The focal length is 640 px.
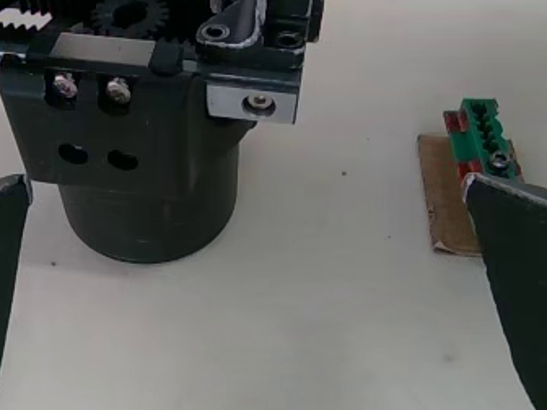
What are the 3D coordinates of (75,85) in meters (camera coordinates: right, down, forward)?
(-0.034, -0.021, 0.106)

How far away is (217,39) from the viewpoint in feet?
0.374

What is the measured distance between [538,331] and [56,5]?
109 millimetres

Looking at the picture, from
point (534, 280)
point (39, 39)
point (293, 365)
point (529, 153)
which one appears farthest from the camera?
point (529, 153)

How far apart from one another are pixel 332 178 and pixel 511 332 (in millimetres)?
94

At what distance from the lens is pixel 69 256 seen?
0.531 ft

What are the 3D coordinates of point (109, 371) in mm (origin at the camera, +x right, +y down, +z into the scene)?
(-37, 38, 145)

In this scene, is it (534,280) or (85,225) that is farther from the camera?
(85,225)

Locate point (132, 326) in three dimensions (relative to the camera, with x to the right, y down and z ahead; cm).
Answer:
(-3.4, 2.9, 15.2)

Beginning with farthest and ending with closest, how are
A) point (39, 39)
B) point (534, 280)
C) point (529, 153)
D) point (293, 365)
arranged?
1. point (529, 153)
2. point (293, 365)
3. point (39, 39)
4. point (534, 280)

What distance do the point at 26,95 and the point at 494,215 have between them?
78 millimetres

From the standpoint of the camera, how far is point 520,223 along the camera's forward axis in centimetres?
8.8

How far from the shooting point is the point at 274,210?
0.174 metres

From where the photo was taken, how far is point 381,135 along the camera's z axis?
0.193 metres

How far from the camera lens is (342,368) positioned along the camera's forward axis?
14.9 centimetres

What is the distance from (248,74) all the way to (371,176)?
7.8 cm

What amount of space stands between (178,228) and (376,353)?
0.054m

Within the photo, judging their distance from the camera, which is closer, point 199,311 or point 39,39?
point 39,39

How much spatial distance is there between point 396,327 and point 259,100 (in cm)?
6.9

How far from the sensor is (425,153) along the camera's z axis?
0.187 metres

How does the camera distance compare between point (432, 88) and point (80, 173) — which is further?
point (432, 88)

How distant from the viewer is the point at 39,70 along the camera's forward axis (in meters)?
0.105

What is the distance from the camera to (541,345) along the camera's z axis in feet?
0.281
